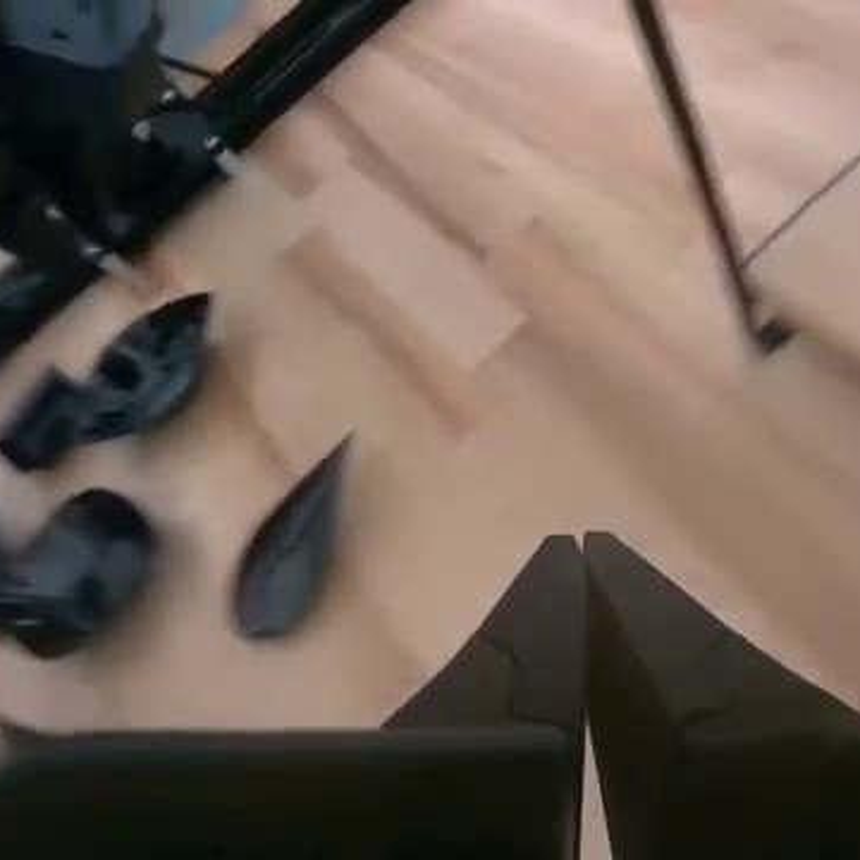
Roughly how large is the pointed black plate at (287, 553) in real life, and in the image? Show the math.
Real span ≈ 8.3 cm
Edge pixels: (256, 636), (325, 458)
Apparent span = √((325 - 256)² + (636 - 458)²) = 191 px
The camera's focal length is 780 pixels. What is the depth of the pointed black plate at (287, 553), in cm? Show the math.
Depth = focal length × real span / apparent span = 780 × 8.3 / 191 = 33.9 cm
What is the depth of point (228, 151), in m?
0.544
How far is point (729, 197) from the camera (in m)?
0.351
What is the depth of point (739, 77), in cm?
38.5
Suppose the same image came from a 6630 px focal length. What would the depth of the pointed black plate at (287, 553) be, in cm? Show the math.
Depth = focal length × real span / apparent span = 6630 × 8.3 / 191 = 288.1 cm
